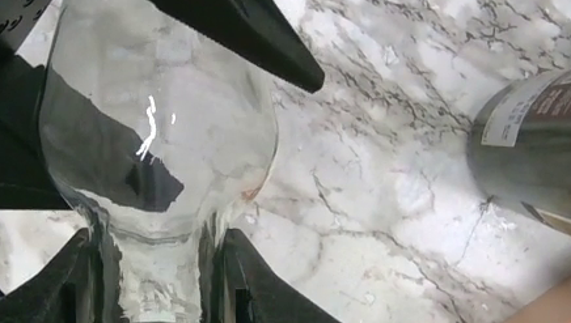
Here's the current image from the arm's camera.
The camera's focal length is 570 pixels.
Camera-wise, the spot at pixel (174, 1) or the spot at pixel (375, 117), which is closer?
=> spot at pixel (174, 1)
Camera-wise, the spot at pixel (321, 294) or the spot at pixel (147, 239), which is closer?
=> spot at pixel (147, 239)
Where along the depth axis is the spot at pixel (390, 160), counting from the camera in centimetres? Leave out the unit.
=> 34.2
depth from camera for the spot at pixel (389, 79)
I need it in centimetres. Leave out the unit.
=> 33.9
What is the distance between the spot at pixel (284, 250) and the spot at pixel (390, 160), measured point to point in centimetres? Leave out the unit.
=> 8.1
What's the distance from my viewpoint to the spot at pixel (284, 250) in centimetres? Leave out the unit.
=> 34.7
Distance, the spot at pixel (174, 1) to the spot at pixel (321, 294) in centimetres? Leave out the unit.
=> 25.9
